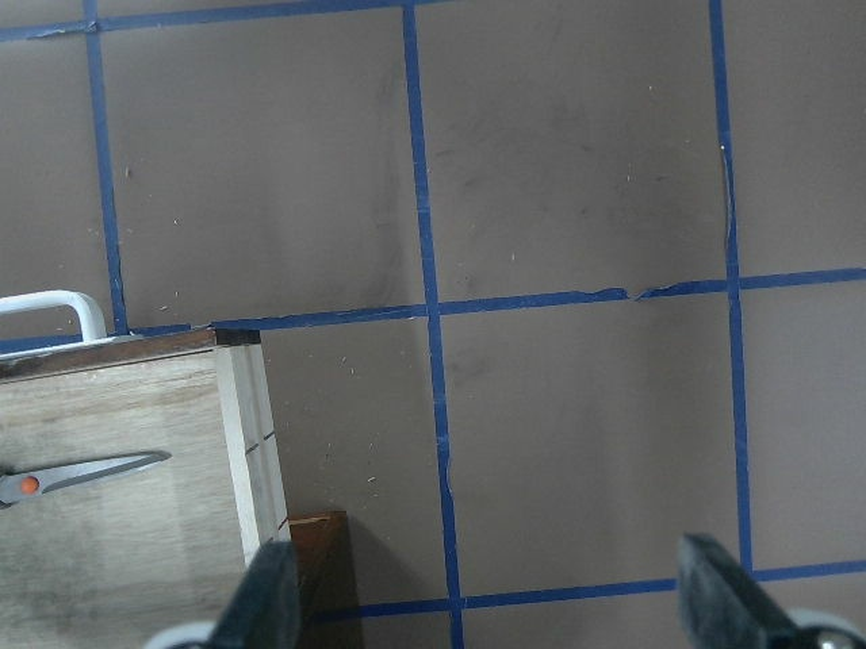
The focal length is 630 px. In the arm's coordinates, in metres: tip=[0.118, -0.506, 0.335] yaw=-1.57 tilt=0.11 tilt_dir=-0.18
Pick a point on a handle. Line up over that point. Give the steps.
Handle: at (88, 311)
Going straight down, the gripper lands at: (447, 402)
Offset right in the picture ~ -0.253 m
Offset up in the picture ~ 0.077 m
Picture right, in the arm's axes = (cos(yaw), sin(yaw)) = (cos(-1.57), sin(-1.57)) = (0.001, -1.000)
Picture up, in the arm's axes = (-sin(yaw), cos(yaw)) = (1.000, 0.001)
Move = offset right * picture right + offset up * picture up = -0.253 * (0.001, -1.000) + 0.077 * (1.000, 0.001) = (0.077, 0.253) m
Target = tip + move = (0.118, -0.506) + (0.077, 0.253) = (0.195, -0.253) m
Length of the move = sqrt(0.077**2 + 0.253**2) = 0.264 m
Lined up to begin with (within 0.02 m)? 0.264 >= 0.02, so no
